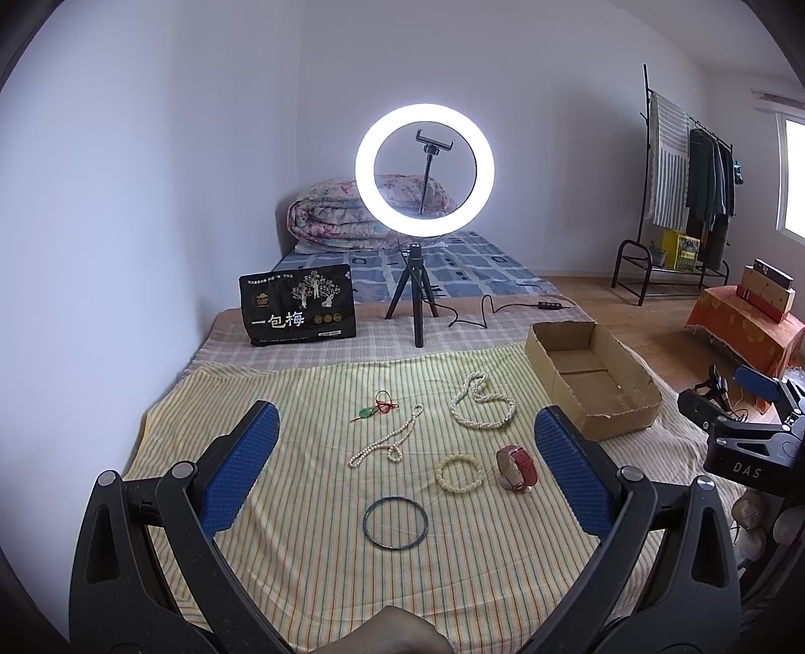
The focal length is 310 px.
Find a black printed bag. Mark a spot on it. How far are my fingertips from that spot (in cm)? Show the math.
Where the fingertips would meet: at (403, 398), depth: about 13.1 cm
Black printed bag: at (297, 305), depth: about 60.2 cm
Ahead = object depth - fingertip depth = 60.2 - 13.1 = 47.1 cm
Right of the fingertips: about -21.4 cm
Down from the fingertips: about -6.0 cm
Straight-line distance = sqrt(ahead^2 + right^2 + down^2) = sqrt(47.1^2 + (-21.4)^2 + (-6.0)^2) = 52.1 cm
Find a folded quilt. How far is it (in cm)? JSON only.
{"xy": [342, 217], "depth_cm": 125.9}
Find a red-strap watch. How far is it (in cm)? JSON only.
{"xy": [516, 468], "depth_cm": 30.0}
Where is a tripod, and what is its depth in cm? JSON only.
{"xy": [417, 272], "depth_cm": 62.4}
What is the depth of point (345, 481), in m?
0.333
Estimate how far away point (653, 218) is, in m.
1.479
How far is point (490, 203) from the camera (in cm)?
179.0
